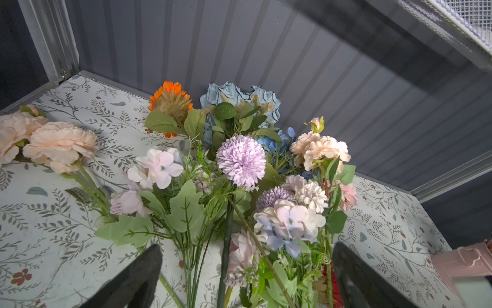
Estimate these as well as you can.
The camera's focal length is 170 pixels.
Operator: Calculate the tool-frame translation, excluding approach, that aligns the gripper with the green stem at (164, 282).
(A) left by 10cm and down by 15cm (B) left by 10cm and up by 15cm (C) right by 10cm and down by 15cm (D) right by 10cm and up by 15cm
Robot: A
Operator: Must the jaws be moved left so they line up with the peach bloom at (60, 141)?
(A) No (B) Yes
Robot: B
Operator: With 9cm more along my pointing direction, would I still be short of the green stem at (164, 282)?
(A) Yes (B) No
Robot: B
Operator: how far away is the peach bloom at (60, 141) from the camera in this shot
(A) 24cm (B) 44cm
Robot: A
